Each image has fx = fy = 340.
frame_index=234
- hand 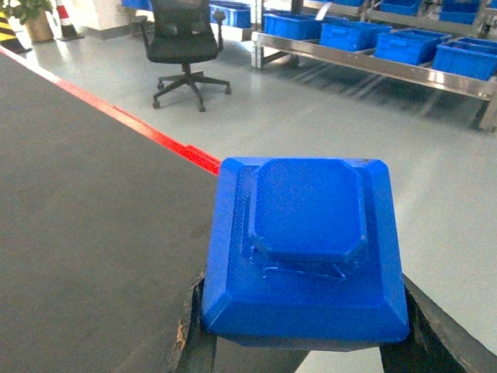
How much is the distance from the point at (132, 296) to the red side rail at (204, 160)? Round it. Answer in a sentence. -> The distance of the point at (132, 296) from the red side rail at (204, 160) is about 30cm.
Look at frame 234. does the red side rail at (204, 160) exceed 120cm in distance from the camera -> no
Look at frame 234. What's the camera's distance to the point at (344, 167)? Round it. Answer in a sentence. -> Relative to the camera, the point at (344, 167) sits at a depth of 8cm.
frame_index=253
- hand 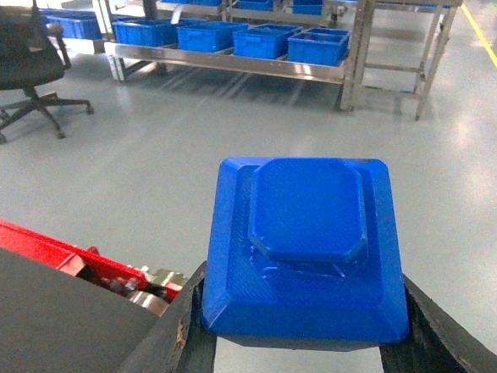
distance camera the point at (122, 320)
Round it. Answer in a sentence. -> In this image, the depth of the point at (122, 320) is roughly 38cm.
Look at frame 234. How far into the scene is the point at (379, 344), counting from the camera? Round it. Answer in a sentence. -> The range from the camera to the point at (379, 344) is 8cm.
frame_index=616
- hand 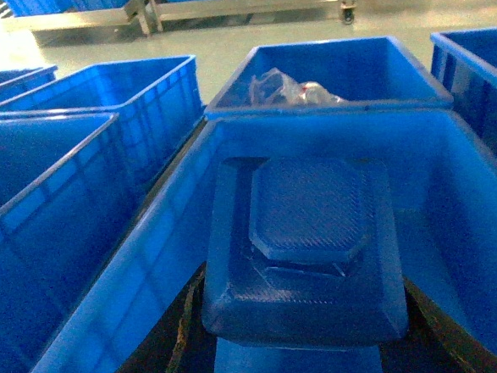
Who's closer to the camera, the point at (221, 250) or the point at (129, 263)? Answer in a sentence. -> Between the point at (221, 250) and the point at (129, 263), the one closer to the camera is the point at (221, 250).
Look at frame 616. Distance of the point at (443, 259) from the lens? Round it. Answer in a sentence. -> The distance between the lens and the point at (443, 259) is 41cm.
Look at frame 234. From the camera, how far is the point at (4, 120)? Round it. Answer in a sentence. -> The point at (4, 120) has a depth from the camera of 78cm.
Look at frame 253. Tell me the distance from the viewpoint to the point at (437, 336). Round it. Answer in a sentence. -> Along the camera's viewing axis, the point at (437, 336) is 6cm out.
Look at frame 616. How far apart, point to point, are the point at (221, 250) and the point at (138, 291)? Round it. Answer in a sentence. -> The distance of the point at (221, 250) from the point at (138, 291) is about 23cm.
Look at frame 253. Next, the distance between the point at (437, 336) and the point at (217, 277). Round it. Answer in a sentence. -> The Euclidean distance from the point at (437, 336) to the point at (217, 277) measures 5cm.
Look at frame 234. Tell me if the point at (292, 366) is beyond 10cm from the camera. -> yes
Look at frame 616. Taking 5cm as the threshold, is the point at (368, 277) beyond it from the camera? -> yes
